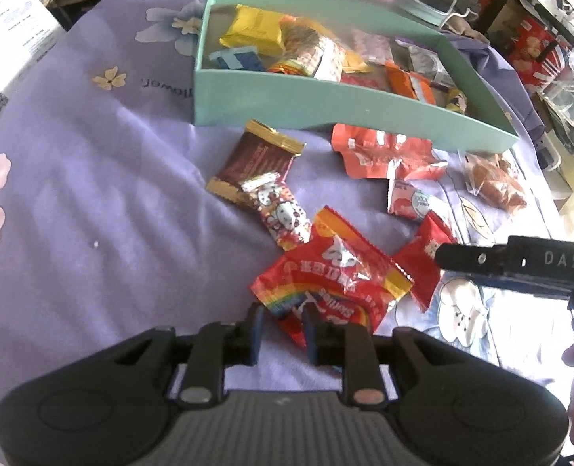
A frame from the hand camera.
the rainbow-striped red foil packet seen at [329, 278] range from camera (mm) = 159
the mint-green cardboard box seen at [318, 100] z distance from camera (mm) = 221
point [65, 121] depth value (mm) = 197
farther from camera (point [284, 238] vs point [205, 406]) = point [284, 238]
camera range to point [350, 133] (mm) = 257
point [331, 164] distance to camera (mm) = 242
